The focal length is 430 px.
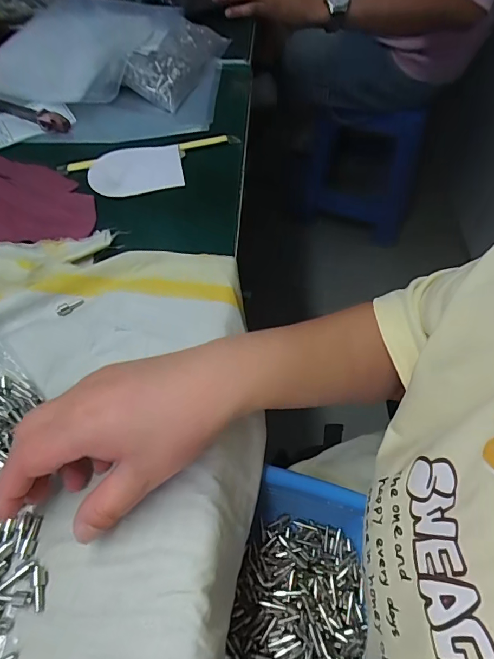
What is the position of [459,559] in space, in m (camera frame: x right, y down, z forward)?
(0.098, 0.106, 0.197)

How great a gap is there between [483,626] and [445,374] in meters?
0.12

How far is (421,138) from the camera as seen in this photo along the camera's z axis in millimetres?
1211

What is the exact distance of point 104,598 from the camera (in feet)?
0.77

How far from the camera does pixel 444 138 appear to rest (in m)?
1.21

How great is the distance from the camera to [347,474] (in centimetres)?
43.6

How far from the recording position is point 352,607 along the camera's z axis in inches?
14.27

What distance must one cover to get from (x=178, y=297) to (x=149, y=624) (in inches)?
8.88

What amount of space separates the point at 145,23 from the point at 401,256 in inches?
50.11

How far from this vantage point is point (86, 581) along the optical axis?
0.24 meters

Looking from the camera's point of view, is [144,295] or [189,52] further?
[189,52]

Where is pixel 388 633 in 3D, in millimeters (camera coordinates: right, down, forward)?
(75, 161, 227)

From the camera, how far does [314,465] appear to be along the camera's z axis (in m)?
0.45

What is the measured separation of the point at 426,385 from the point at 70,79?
55.4 cm

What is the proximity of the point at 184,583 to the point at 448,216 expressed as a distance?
1513 millimetres

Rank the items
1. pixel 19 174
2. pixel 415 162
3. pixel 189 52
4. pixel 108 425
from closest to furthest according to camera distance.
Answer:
pixel 108 425
pixel 19 174
pixel 189 52
pixel 415 162

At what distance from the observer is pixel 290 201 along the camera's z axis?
1.72 metres

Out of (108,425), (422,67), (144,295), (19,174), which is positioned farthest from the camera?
(422,67)

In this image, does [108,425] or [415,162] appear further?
[415,162]

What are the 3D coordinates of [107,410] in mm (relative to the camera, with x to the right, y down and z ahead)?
(-70, 41, 214)

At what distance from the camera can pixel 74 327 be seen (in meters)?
0.34

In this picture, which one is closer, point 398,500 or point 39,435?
point 39,435

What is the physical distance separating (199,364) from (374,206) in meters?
1.38
